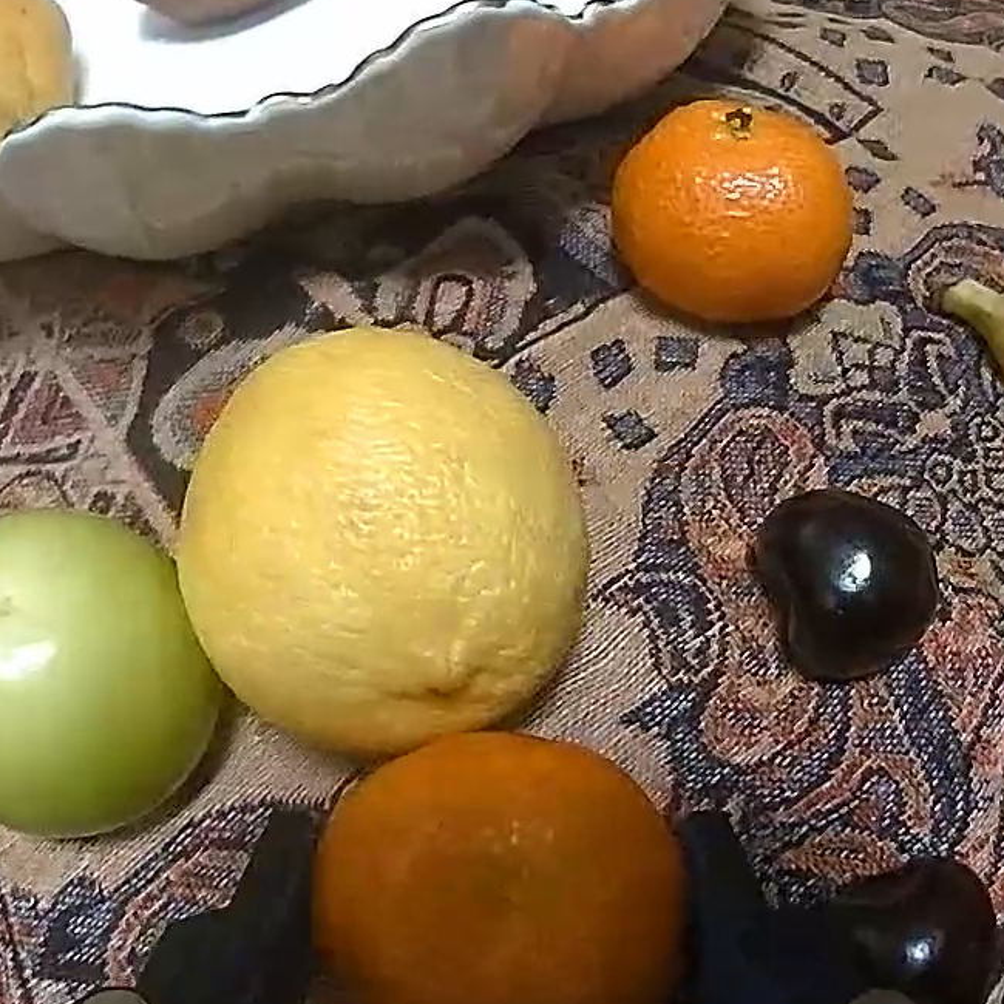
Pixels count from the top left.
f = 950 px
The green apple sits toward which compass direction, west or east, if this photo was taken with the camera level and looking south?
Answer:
east
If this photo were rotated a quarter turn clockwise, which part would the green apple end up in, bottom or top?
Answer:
top
